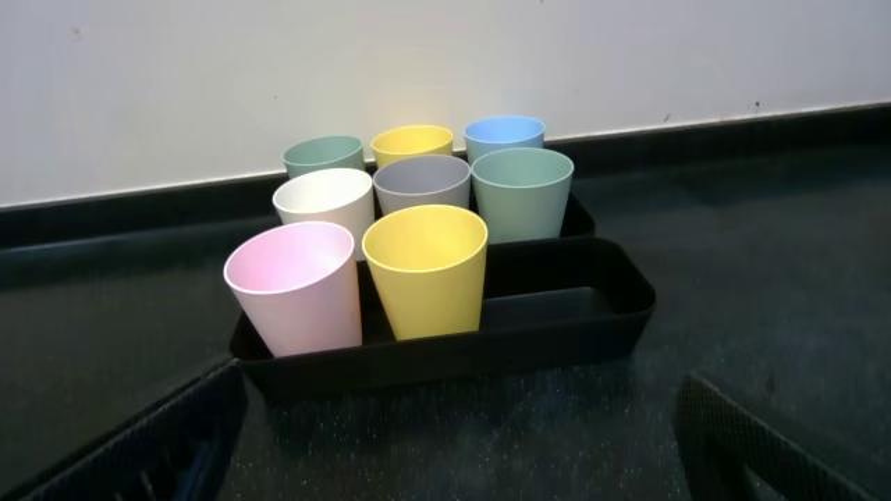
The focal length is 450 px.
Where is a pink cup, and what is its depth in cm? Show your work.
Pixel: (288, 270)
Opposite edges: (284, 226), (302, 353)
Size in the image = √((302 − 284)² + (353 − 226)²) = 128 px
Actual size ≈ 7.9 cm
Depth = focal length × actual size / size in the image = 450 × 7.9 / 128 = 27.8 cm
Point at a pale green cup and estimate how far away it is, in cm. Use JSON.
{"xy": [521, 174], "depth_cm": 37.4}
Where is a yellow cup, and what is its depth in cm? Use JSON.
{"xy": [425, 241], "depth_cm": 30.2}
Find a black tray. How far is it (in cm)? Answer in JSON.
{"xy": [567, 292], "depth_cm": 34.5}
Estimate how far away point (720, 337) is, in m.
0.299
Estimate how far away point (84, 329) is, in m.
0.365
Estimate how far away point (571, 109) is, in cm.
48.3
